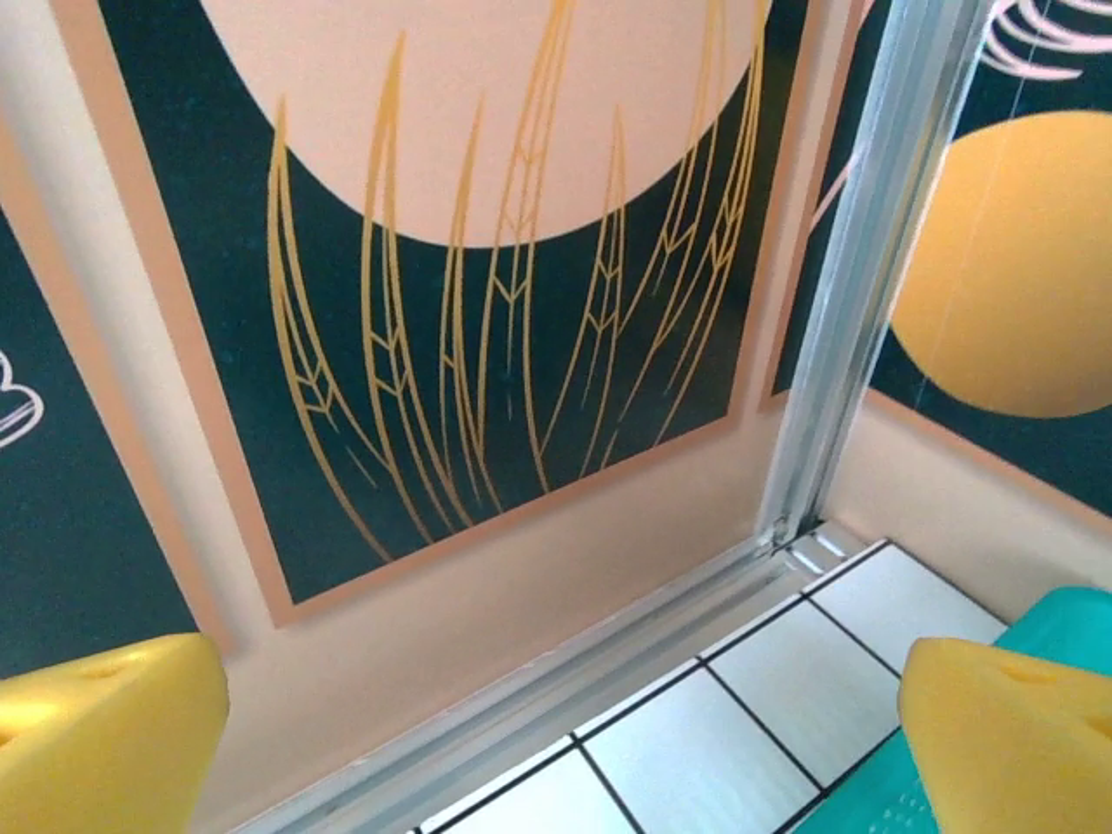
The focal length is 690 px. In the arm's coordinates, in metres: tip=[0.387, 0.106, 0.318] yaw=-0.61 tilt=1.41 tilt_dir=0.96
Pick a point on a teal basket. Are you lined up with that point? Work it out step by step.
Teal basket: at (1067, 626)
Spot straight below the gripper: below the picture
Gap right in the picture ≈ 0.277 m
Gap up in the picture ≈ 0.173 m
Picture right, in the arm's axes = (cos(yaw), sin(yaw)) = (cos(-0.61), sin(-0.61)) = (0.820, -0.573)
Picture up, in the arm's axes = (-sin(yaw), cos(yaw)) = (0.573, 0.820)
Move = gap right × picture right + gap up × picture up = 0.277 × (0.820, -0.573) + 0.173 × (0.573, 0.820) = (0.326, -0.017) m
New position = tip + move = (0.387, 0.106) + (0.326, -0.017) = (0.713, 0.089) m
Length of the move = √(0.326² + (-0.017)²) = 0.326 m
Lined up (within 0.02 m)? 0.326 ≥ 0.02, so no
